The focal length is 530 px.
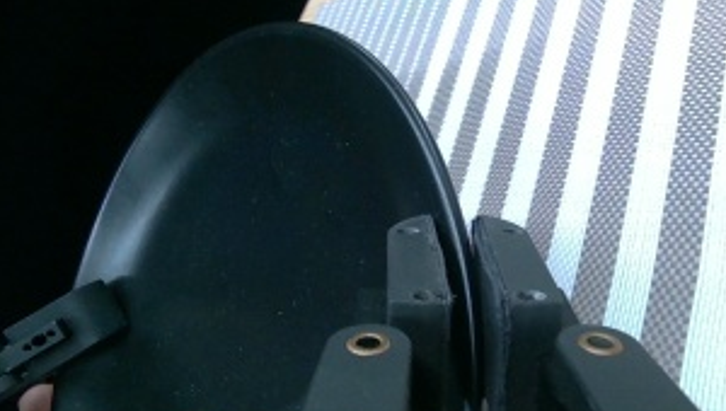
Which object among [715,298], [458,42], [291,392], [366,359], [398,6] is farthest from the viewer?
[398,6]

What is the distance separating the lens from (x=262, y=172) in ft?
0.611

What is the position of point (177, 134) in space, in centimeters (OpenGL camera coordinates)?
(-7.1, 2.7, -21.2)

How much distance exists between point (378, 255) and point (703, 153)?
0.098 meters

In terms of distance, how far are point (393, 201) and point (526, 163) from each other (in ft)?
0.269

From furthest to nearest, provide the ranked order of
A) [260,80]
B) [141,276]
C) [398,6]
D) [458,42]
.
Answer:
[398,6]
[458,42]
[141,276]
[260,80]

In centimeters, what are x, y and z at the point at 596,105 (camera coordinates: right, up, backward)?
(8.2, 3.5, -17.9)

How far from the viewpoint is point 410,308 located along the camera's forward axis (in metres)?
0.073

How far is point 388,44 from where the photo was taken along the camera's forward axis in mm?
305

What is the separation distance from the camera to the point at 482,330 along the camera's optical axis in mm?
86

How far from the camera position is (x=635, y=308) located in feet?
0.450

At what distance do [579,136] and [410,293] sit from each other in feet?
0.423

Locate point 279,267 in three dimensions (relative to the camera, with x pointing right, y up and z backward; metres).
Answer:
(-0.026, -0.020, -0.172)

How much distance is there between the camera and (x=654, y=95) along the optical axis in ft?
0.538

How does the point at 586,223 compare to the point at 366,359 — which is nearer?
the point at 366,359

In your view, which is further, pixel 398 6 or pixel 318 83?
pixel 398 6

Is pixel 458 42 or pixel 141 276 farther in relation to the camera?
pixel 458 42

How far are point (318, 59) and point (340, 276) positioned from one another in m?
0.068

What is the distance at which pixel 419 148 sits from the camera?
11.1 cm

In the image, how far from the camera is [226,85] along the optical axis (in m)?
0.197

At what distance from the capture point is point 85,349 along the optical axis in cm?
21.9

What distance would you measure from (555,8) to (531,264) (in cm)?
17.4

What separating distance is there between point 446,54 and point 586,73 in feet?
0.279
